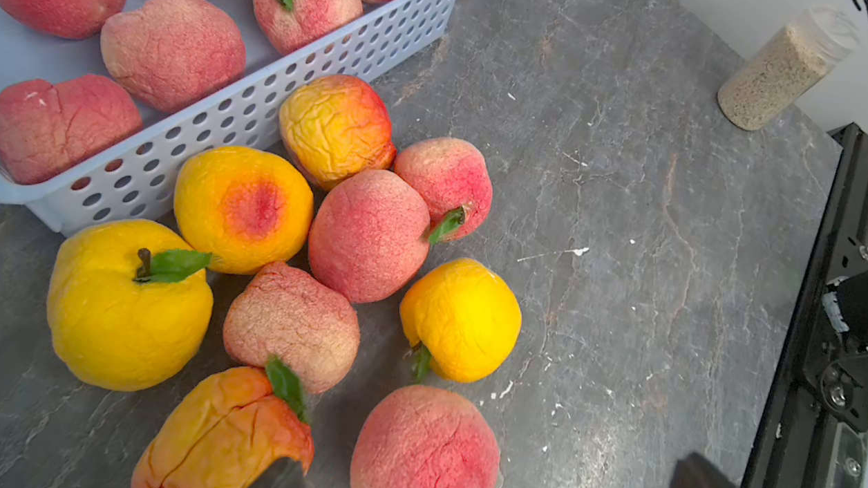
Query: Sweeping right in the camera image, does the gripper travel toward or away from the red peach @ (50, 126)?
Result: away from
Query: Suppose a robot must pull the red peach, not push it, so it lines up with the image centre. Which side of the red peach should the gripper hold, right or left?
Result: right
